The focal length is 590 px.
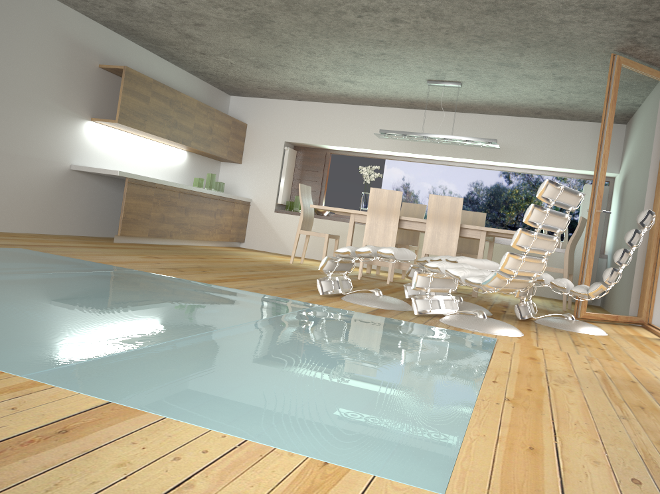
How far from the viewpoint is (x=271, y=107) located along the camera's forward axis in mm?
9421

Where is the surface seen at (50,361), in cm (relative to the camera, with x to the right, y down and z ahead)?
(-81, 33, 172)

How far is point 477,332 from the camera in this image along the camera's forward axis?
363 cm

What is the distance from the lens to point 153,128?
23.9 feet

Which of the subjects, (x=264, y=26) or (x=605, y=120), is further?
(x=264, y=26)

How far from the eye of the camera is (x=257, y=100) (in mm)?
9500

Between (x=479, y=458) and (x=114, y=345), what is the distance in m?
1.25

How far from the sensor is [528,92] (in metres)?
6.94

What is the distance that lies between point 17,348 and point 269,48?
18.1ft

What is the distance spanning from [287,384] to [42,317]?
3.54ft

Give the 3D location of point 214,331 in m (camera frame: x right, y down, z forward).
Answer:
(-0.48, 0.36, 2.49)

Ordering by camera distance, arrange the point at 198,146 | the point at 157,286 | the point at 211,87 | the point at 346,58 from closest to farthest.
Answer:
the point at 157,286 → the point at 346,58 → the point at 198,146 → the point at 211,87

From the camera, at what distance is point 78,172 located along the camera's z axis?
6.71 meters

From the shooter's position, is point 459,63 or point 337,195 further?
point 337,195

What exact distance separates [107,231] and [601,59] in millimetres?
5855

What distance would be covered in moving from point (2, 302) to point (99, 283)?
3.00 ft

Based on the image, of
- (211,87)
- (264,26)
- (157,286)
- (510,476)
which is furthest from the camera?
(211,87)

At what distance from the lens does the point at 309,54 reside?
668cm

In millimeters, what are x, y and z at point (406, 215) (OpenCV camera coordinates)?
(1051, -429, 8061)

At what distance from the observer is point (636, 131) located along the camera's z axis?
213 inches

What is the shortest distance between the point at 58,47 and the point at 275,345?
5228mm

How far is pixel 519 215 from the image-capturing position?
28.3ft
